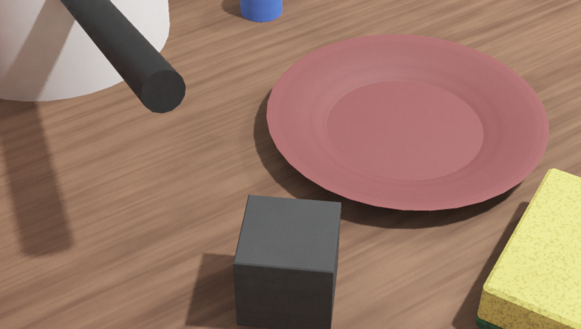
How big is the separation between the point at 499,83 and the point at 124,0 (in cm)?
25.0

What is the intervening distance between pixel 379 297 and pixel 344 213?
0.065m

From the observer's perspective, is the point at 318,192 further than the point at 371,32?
No

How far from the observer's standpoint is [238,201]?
52.9cm

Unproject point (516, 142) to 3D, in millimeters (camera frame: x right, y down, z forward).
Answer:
(138, -13, 551)

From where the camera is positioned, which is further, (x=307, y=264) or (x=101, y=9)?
(x=101, y=9)

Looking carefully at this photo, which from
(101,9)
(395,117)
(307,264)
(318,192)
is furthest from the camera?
(395,117)

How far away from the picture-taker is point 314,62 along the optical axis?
60.9 cm

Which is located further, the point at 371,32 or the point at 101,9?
the point at 371,32

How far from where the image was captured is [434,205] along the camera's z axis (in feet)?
1.653

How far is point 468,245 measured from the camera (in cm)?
50.3

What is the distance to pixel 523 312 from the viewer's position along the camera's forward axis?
436mm

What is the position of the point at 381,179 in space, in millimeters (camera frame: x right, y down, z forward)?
(54, 9, 534)

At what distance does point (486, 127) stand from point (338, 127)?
9.4cm

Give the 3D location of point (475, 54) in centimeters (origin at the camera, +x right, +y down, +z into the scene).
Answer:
(12.5, -7.5, 61.4)

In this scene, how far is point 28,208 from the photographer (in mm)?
525

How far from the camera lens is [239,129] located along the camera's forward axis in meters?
0.579

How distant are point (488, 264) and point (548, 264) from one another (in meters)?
0.046

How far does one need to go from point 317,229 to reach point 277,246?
0.074 ft

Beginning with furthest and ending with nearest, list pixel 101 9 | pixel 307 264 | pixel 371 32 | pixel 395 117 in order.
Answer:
pixel 371 32 → pixel 395 117 → pixel 101 9 → pixel 307 264

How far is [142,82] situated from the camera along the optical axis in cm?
41.4

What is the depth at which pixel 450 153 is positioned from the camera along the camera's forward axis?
0.556 m

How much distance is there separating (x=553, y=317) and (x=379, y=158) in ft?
0.527
